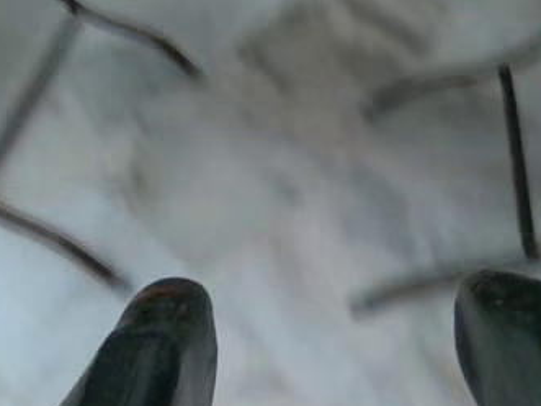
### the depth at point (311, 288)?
approximately 36.0 in

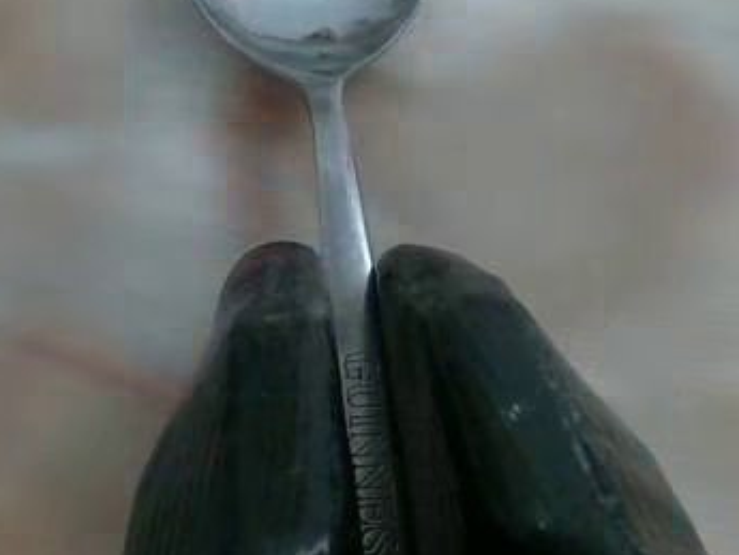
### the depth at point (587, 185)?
approximately 5.1 in

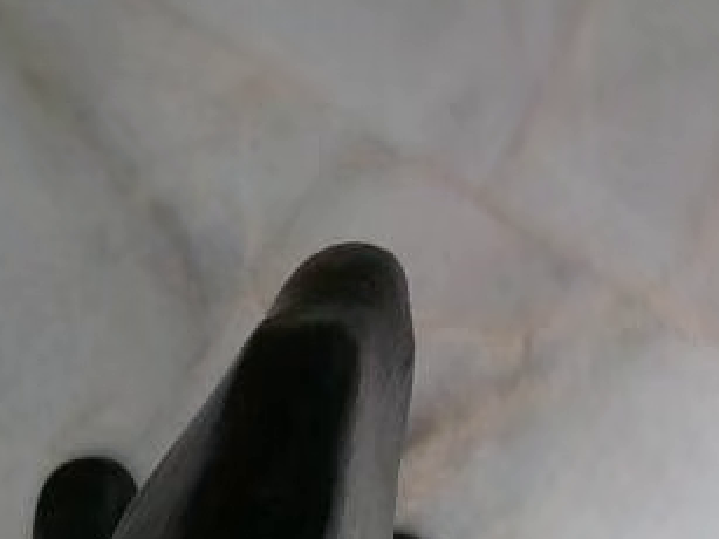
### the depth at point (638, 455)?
approximately 25.5 in

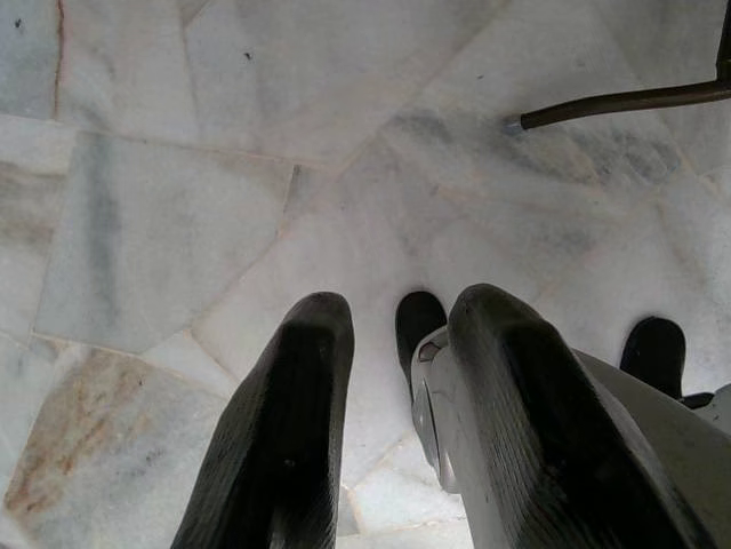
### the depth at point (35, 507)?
approximately 27.0 in

